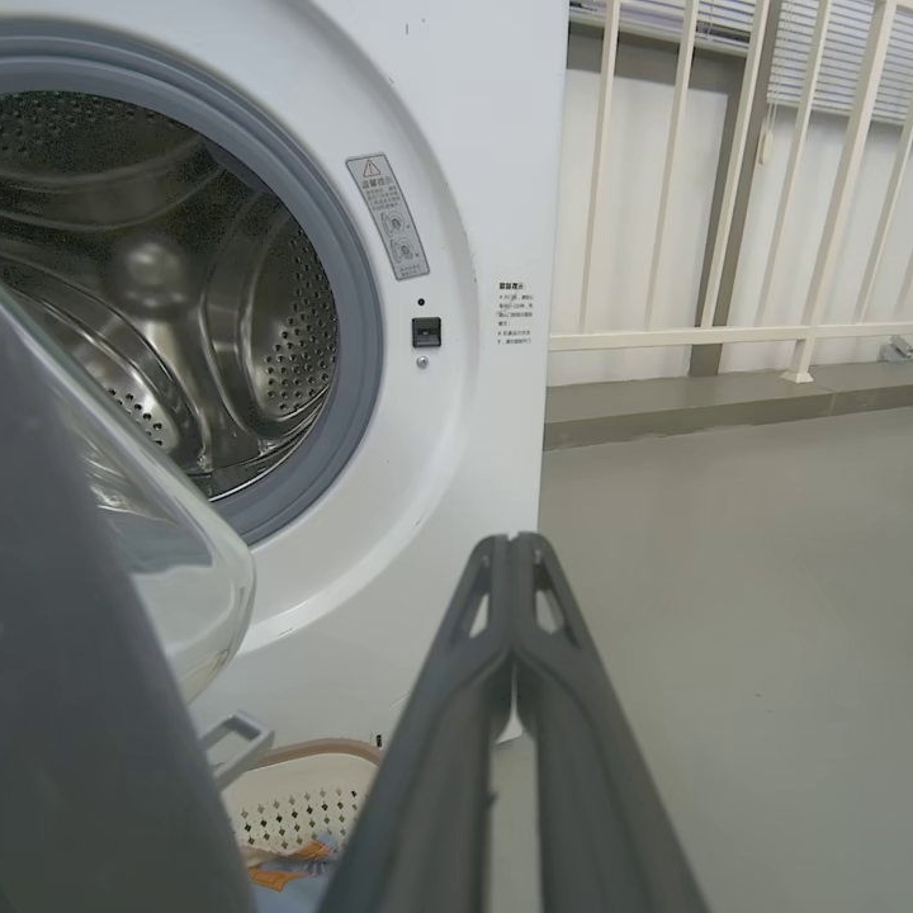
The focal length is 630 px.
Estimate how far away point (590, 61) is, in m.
1.241
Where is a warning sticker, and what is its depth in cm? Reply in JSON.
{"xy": [370, 166], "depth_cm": 39.1}
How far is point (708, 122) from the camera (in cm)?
140.3
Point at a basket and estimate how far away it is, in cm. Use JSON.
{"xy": [292, 800], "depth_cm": 49.4}
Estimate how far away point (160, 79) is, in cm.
32.7
